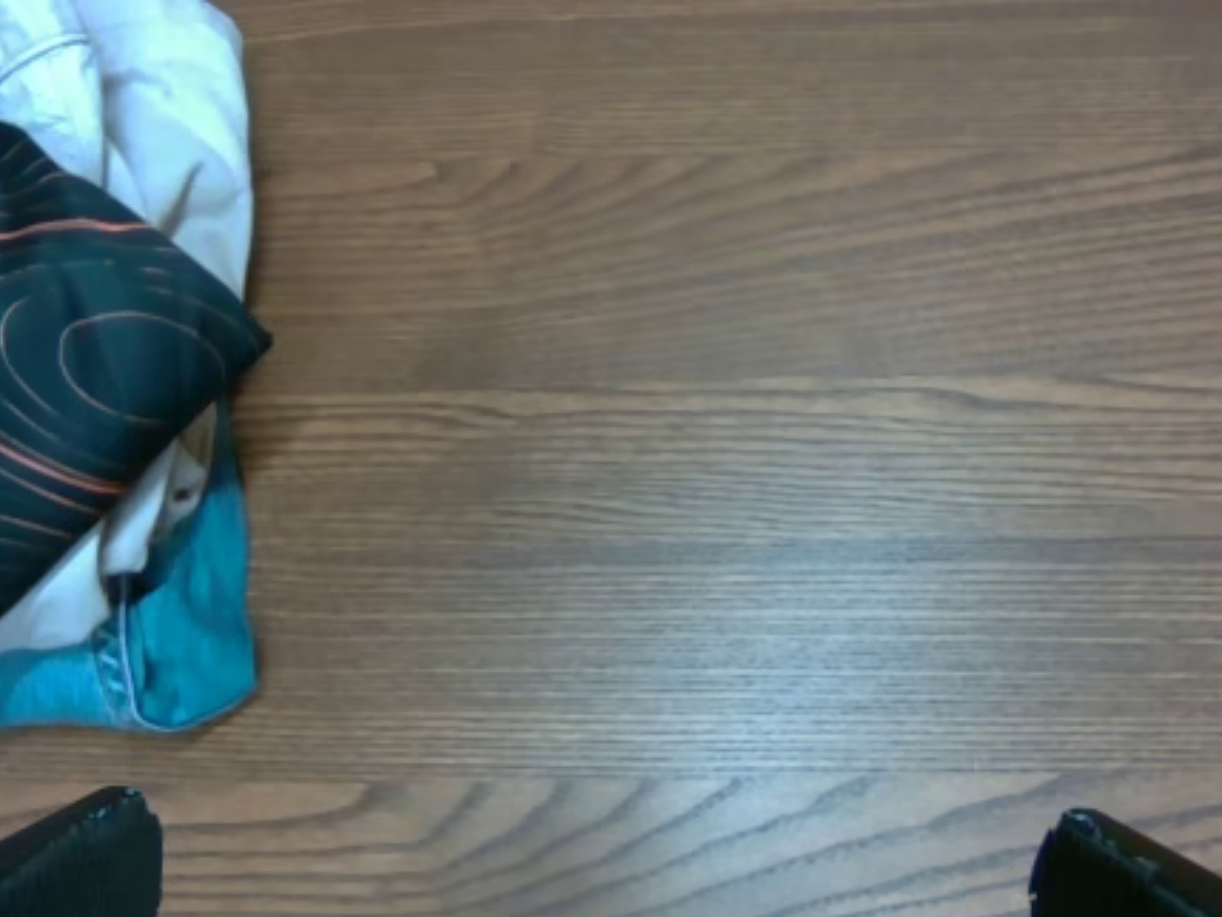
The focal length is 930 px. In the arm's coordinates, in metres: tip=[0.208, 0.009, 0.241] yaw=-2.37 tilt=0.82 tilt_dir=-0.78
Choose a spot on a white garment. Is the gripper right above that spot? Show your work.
White garment: at (72, 66)
Spot straight below the gripper: (608, 858)
Error right in the image ≈ -0.198 m
Error up in the image ≈ 0.268 m
Image right, in the arm's axes = (cos(yaw), sin(yaw)) = (cos(-2.37), sin(-2.37)) = (-0.717, -0.697)
Image up, in the arm's axes = (-sin(yaw), cos(yaw)) = (0.697, -0.717)
Move = error right × image right + error up × image up = -0.198 × (-0.717, -0.697) + 0.268 × (0.697, -0.717) = (0.329, -0.054) m
Target = tip + move = (0.208, 0.009) + (0.329, -0.054) = (0.537, -0.045) m
Length of the move = √(0.329² + (-0.054)²) = 0.333 m
Lined up (within 0.02 m)? 0.333 ≥ 0.02, so no
